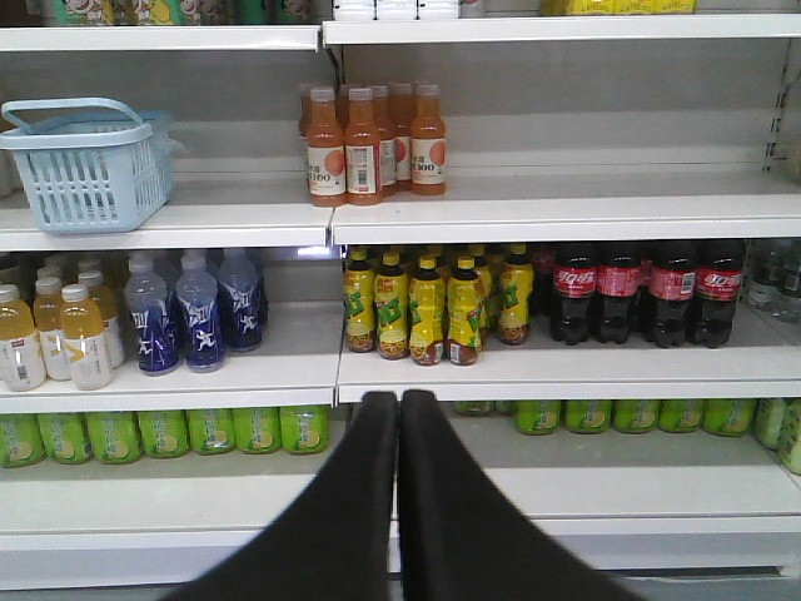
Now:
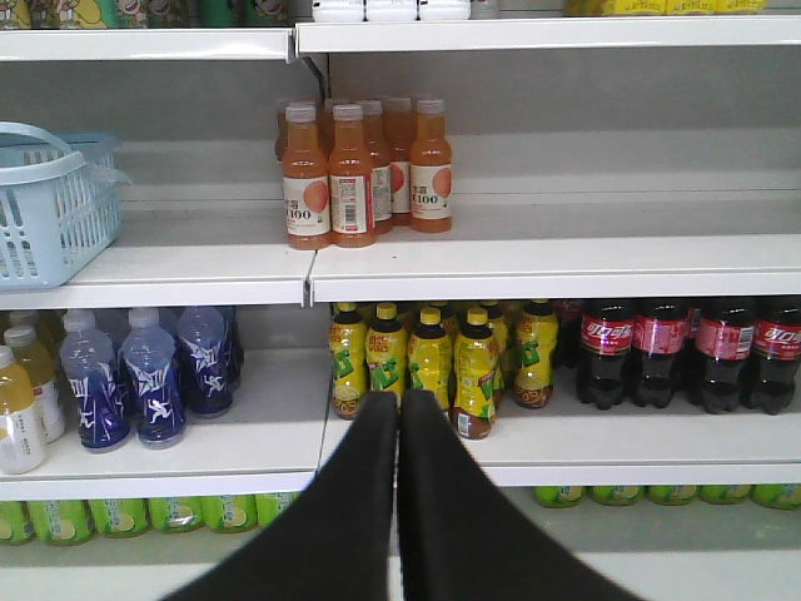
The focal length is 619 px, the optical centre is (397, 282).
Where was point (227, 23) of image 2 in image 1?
[261, 21]
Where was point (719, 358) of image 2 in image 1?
[667, 300]
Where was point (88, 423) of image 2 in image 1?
[146, 350]
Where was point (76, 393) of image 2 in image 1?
[138, 325]
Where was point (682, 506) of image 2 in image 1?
[643, 434]
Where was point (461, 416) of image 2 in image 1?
[452, 346]
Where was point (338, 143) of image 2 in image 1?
[352, 119]
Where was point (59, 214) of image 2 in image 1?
[134, 172]
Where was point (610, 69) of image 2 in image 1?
[579, 60]
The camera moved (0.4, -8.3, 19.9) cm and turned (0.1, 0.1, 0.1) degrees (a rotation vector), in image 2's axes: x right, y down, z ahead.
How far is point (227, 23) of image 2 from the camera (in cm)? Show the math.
In image 1: (261, 21)
Lens distortion: small
Without the rotation = (261, 21) rotated by (-0.1, -0.1, -0.1) degrees = (260, 22)
Parallax in x = 260 - 227 = 33 px
Pixels from centre = 260 - 397 = -137 px
Depth = (focal length · move right - pixels from centre · move ahead) / parallax = (619 · 0.4 - (-137) · 19.9) / 33 = (247.6 - (-2726.3)) / 33 = 2973.9 / 33 = 90.1 cm
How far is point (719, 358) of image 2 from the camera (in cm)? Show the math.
In image 1: (667, 300)
Lens distortion: small
Without the rotation = (667, 300) rotated by (-0.1, -0.1, -0.1) degrees = (666, 301)
Parallax in y = 301 - 358 = -57 px
Pixels from centre = 301 - 282 = 19 px
Depth = (focal length · move down - pixels from centre · move ahead) / parallax = (619 · (-8.3) - 19 · 19.9) / (-57) = (-5137.7 - 378.1) / (-57) = -5515.8 / (-57) = 96.8 cm
